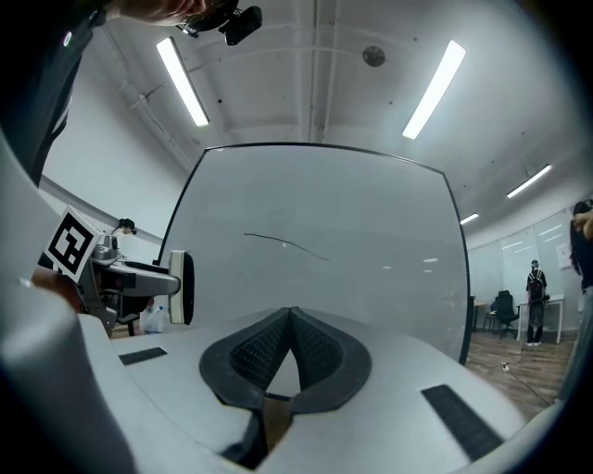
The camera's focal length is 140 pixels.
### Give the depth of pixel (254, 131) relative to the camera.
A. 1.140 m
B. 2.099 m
B

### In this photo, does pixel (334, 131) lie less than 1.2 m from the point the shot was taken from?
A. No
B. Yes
A

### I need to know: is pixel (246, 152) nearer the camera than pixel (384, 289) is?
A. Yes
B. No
B

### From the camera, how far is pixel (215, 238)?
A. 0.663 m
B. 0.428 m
B

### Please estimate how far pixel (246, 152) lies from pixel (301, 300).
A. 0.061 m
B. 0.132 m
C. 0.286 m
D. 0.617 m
D

